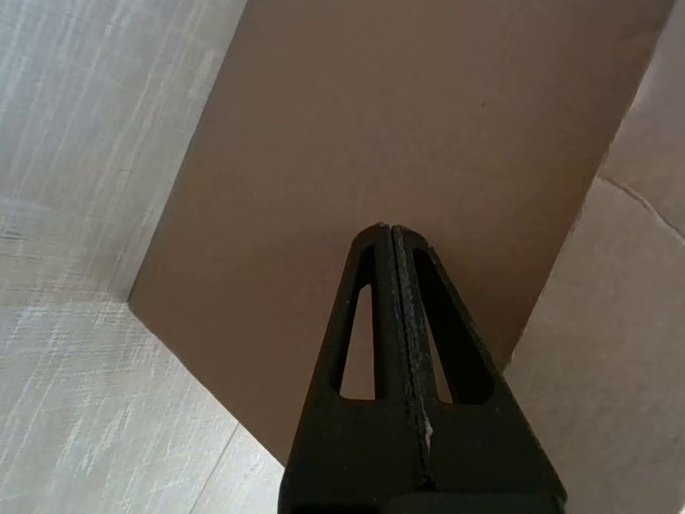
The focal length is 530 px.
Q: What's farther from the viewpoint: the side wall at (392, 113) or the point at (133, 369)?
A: point at (133, 369)
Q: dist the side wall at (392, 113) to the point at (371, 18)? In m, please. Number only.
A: 0.028
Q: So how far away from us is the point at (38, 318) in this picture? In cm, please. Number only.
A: 17.1
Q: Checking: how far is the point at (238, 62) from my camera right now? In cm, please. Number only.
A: 17.0
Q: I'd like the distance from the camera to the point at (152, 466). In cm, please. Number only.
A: 25.6
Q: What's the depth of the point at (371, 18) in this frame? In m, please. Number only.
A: 0.141
